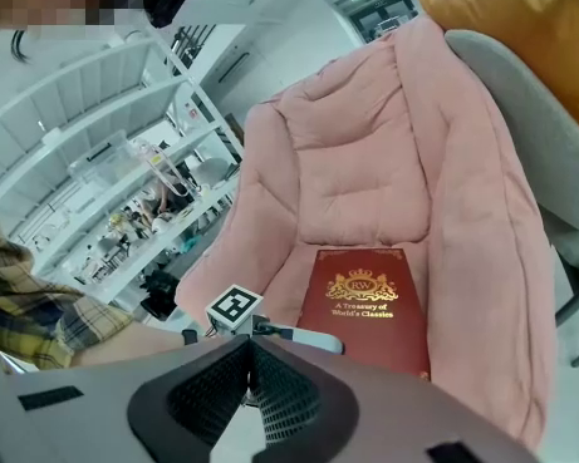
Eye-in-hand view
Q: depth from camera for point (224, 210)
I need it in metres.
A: 1.970 m
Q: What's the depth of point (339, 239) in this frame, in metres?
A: 0.509 m
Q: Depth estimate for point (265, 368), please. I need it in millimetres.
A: 84 mm
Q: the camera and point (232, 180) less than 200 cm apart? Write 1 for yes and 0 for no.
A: 1
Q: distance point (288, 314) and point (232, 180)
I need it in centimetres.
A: 116.0 cm
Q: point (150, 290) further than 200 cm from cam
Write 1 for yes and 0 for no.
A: 0
